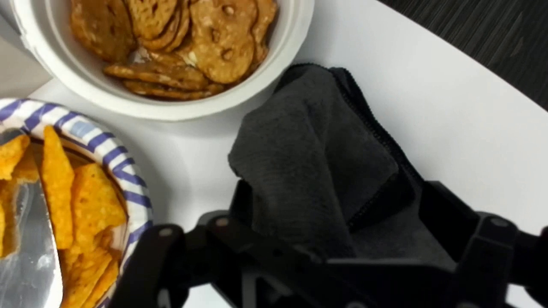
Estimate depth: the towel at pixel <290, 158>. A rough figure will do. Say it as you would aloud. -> One hundred forty-four millimetres.
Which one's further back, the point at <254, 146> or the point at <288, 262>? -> The point at <254, 146>.
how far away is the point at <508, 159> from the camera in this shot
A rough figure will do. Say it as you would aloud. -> Two hundred thirty-six millimetres.
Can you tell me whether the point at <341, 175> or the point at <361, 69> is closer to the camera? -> The point at <341, 175>.
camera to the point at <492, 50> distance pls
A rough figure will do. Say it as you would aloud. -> One thousand eighty-five millimetres.
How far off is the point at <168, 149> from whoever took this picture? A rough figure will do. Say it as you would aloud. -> Two hundred eight millimetres.
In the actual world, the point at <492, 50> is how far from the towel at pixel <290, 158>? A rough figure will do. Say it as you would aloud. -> One thousand two hundred fifty-three millimetres.
